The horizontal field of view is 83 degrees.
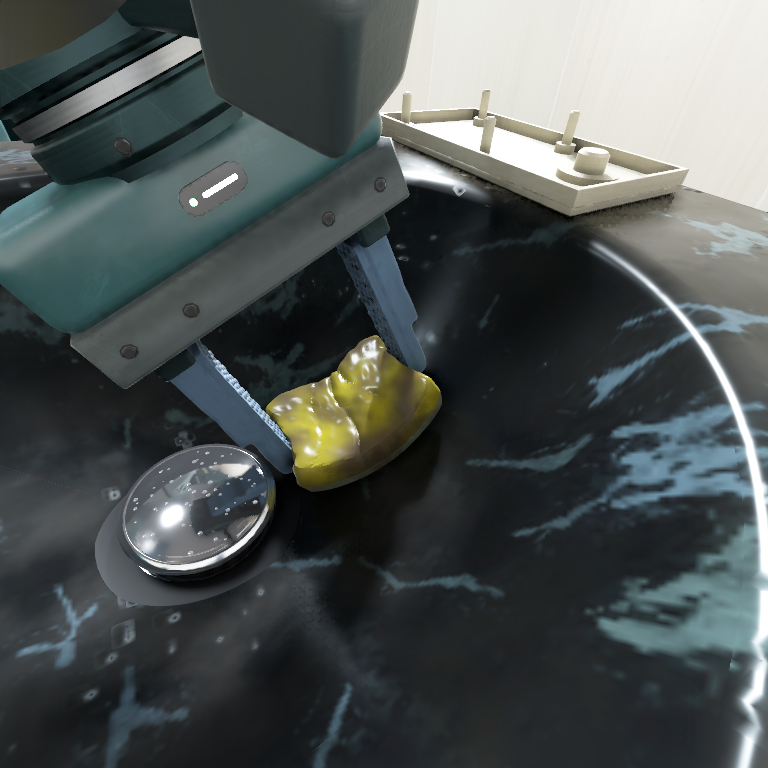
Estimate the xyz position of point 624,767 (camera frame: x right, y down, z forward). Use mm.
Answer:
(36, 58, 65)

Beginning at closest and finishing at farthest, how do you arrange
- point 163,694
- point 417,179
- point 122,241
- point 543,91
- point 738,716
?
point 738,716, point 122,241, point 163,694, point 417,179, point 543,91

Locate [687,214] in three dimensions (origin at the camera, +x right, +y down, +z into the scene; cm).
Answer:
(15.2, -8.5, 21.4)

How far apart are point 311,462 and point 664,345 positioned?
139mm

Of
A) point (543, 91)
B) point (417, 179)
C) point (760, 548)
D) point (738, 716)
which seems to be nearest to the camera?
point (738, 716)

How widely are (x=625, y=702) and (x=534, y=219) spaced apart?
19.4 centimetres

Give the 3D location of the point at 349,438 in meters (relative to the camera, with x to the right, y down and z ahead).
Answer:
(-0.015, 0.024, 0.192)

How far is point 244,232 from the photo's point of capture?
124 mm

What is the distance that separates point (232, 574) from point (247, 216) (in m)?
0.135

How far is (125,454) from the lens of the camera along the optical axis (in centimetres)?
20.5

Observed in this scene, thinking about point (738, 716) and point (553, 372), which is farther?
point (553, 372)

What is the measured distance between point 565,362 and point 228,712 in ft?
0.545

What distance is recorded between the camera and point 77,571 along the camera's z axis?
16.7 centimetres

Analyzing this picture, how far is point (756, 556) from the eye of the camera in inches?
3.20

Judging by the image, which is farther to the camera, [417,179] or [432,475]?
[417,179]

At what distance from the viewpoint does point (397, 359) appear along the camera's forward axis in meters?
0.210

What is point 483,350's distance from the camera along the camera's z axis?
8.26 inches

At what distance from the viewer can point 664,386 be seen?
135mm

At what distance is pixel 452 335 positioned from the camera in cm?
22.3

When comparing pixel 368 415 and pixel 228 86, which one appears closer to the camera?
pixel 228 86

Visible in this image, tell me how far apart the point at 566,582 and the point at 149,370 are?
131 mm

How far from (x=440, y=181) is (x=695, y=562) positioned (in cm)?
21.2

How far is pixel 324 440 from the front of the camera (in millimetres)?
193
